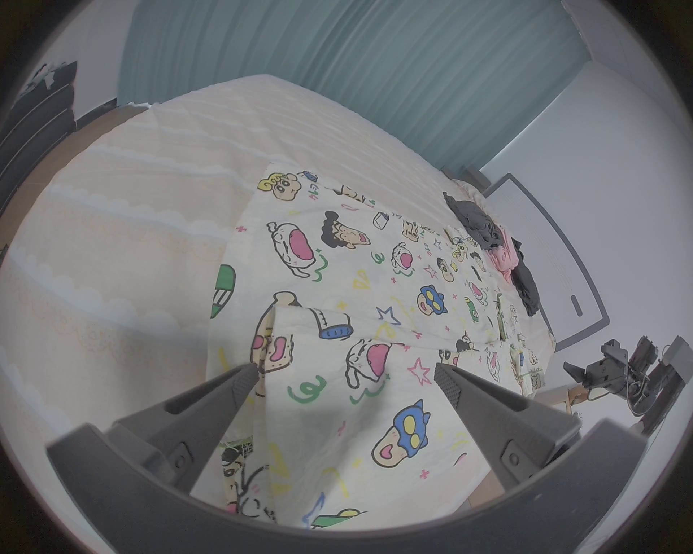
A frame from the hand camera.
Find the distance between the spot at (225, 380) and the spot at (328, 376). Give it in meters. Digits only.

0.057

For this image, is the camera closer to the spot at (438, 127) or not, when compared with the spot at (232, 387)? Yes or no?

No

What distance separates the spot at (500, 180) from the camera in meters? Digits only.

1.364

Estimate how far from the lens the spot at (489, 207) is. Give it in meters. Digits only.

1.117

What's the depth to the spot at (464, 197) in meters? Digits only.

1.098

distance camera the spot at (328, 376)
Give it in meters. Digits only.

0.101

Give me the depth of the spot at (225, 380). Give it in meters. Digits only.

0.064

